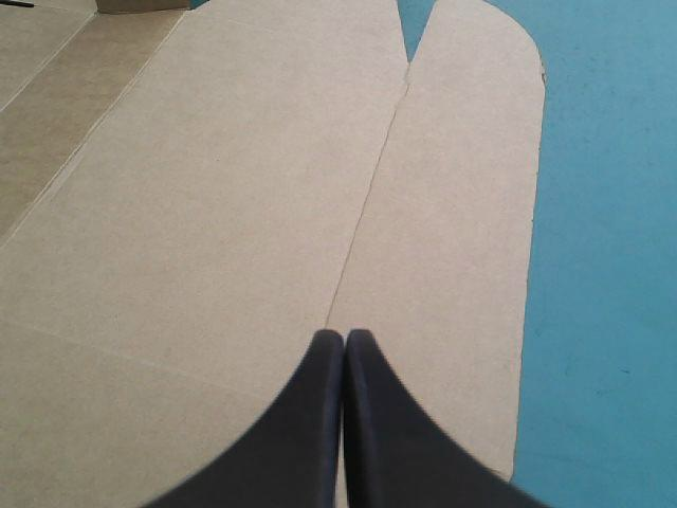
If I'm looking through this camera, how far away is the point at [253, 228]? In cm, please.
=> Maybe 30.8 centimeters.
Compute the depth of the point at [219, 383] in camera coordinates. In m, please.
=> Somewhere near 0.254 meters.
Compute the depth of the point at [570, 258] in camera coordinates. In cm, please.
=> 29.3 centimeters from the camera.
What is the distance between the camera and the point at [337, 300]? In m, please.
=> Around 0.279 meters.
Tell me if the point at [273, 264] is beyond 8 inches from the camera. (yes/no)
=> Yes.
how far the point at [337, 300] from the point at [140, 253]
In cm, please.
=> 11.7 centimeters or so.
